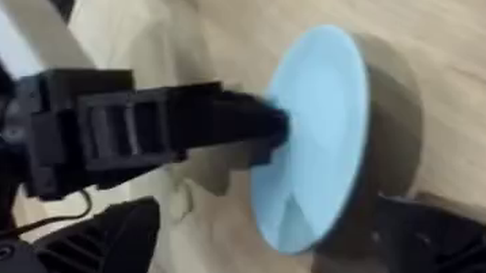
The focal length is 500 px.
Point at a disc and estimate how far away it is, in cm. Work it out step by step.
Pixel: (303, 185)
Edge pixels: (288, 253), (336, 27)
Size in the image = √((336 − 288)² + (253 − 27)²) = 231 px
Actual size ≈ 10.9 cm
Distance = focal length × actual size ÷ size in the image = 500 × 10.9 ÷ 231 = 23.6 cm
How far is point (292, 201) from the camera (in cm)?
25.0
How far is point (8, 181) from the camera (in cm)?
30.7
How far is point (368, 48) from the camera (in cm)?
25.0
